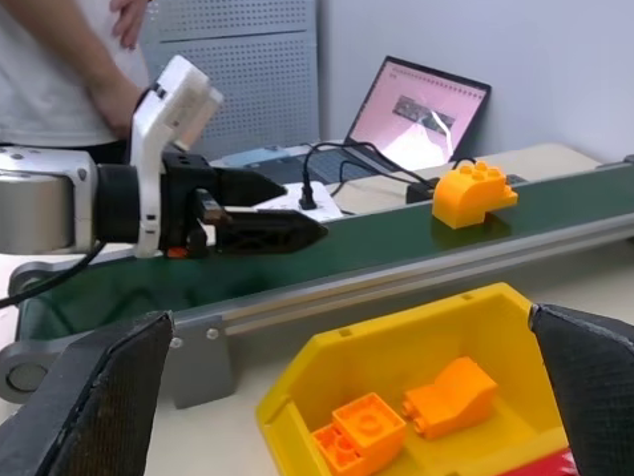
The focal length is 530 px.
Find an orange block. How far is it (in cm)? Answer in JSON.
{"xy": [456, 403], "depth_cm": 32.4}
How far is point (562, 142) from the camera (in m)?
0.78
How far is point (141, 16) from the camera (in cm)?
85.9
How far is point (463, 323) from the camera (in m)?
0.34
